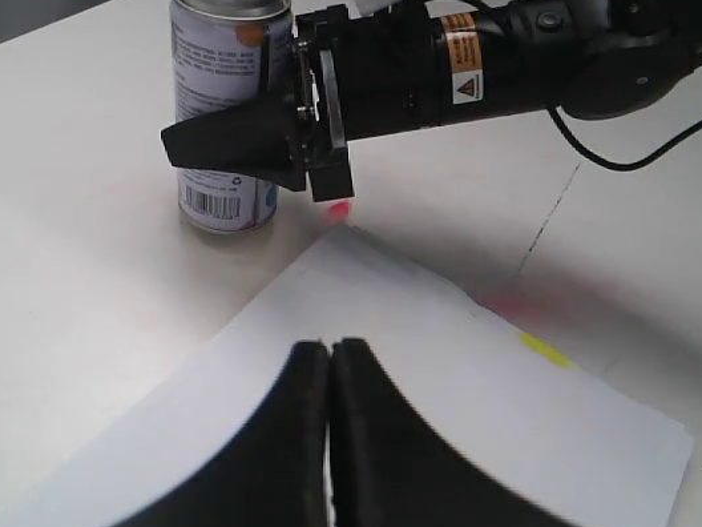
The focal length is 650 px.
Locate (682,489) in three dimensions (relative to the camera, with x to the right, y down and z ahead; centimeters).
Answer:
(17.5, 11.9, 36.2)

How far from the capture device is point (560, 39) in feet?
1.036

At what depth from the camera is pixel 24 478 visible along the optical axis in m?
0.287

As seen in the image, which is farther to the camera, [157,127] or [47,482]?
[157,127]

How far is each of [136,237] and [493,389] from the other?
229 mm

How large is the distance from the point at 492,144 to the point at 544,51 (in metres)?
0.238

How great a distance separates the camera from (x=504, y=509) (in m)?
0.066

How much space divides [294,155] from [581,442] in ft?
0.716

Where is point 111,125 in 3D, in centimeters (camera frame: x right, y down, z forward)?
(-17.2, -9.9, 46.2)

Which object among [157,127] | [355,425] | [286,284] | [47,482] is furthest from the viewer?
[157,127]

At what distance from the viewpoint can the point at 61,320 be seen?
0.345 m

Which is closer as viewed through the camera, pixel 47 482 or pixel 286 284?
pixel 47 482

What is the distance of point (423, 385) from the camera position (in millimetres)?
367

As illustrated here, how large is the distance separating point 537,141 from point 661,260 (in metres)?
0.145

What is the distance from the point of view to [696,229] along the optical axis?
53.1 cm

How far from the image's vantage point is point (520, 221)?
1.608 ft

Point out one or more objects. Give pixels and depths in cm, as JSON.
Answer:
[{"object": "spray can", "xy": [216, 64], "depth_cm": 31.4}, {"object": "paper", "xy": [434, 389], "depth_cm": 36.7}]

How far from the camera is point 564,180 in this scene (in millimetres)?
540
